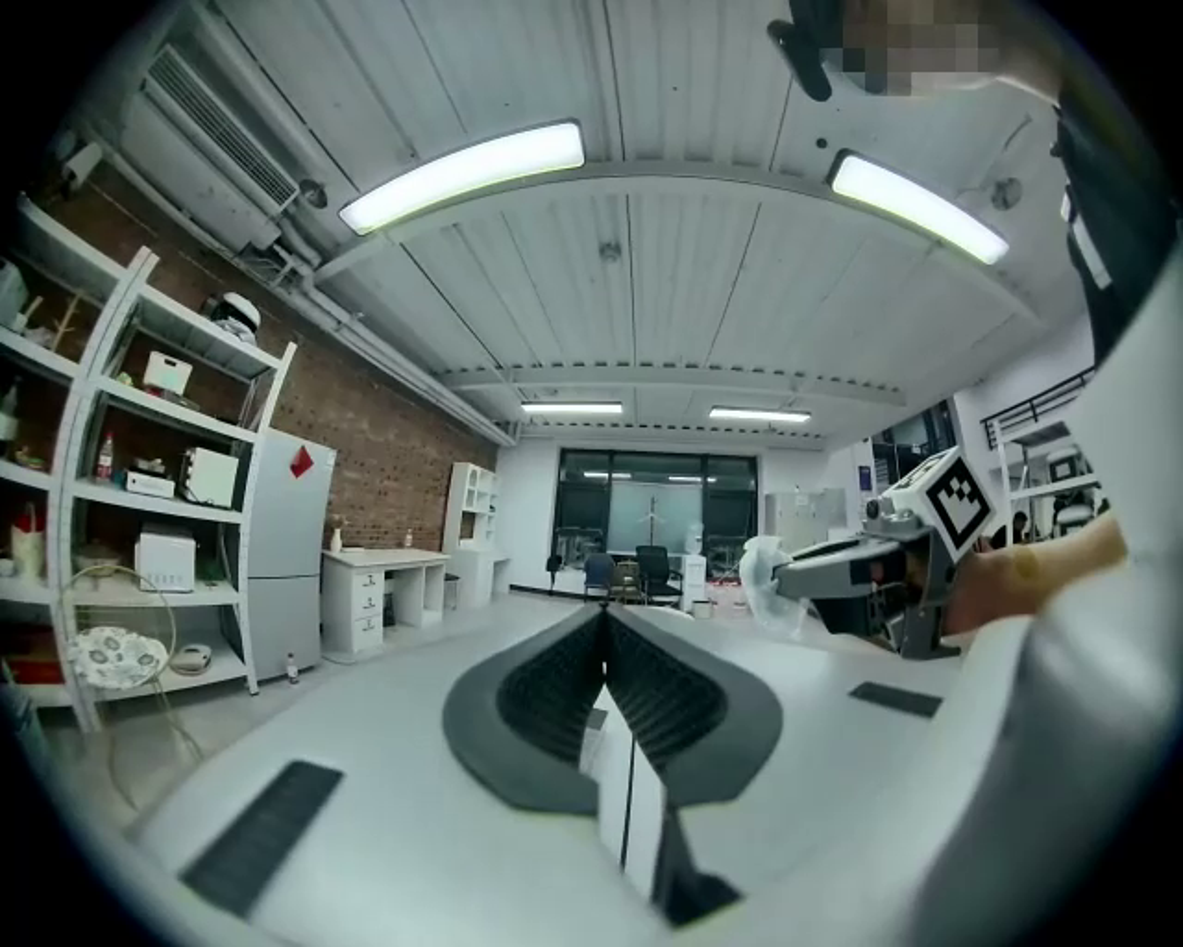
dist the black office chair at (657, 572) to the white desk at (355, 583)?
They're about 3397 mm apart.
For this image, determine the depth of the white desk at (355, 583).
It's 1662 mm away.
